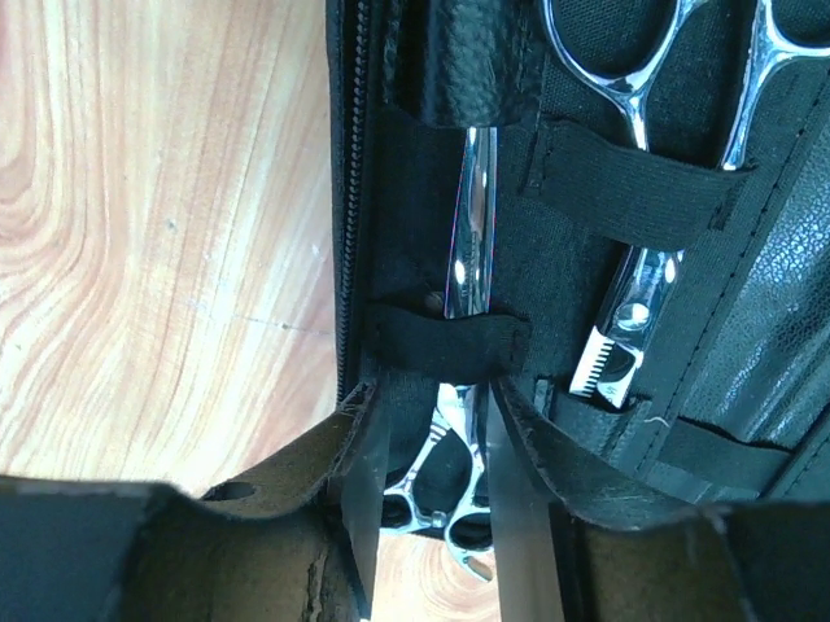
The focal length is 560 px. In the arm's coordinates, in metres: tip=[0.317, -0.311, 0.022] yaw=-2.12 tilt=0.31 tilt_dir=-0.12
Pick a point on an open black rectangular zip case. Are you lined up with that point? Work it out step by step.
Open black rectangular zip case: at (818, 195)
Spot straight below the gripper: (439, 381)
Error right in the image ≈ 0.073 m
Error up in the image ≈ 0.059 m
Image right, in the arm's axes = (cos(yaw), sin(yaw)) = (cos(-2.12), sin(-2.12)) = (-0.522, -0.853)
Image up, in the arm's axes = (-sin(yaw), cos(yaw)) = (0.853, -0.522)
Move = error right · image right + error up · image up = 0.073 · (-0.522, -0.853) + 0.059 · (0.853, -0.522) = (0.012, -0.093) m
Target = tip + move = (0.317, -0.311) + (0.012, -0.093) = (0.329, -0.404) m
Length of the move = √(0.012² + (-0.093)²) = 0.094 m
Lined up (within 0.02 m)? 0.094 ≥ 0.02, so no
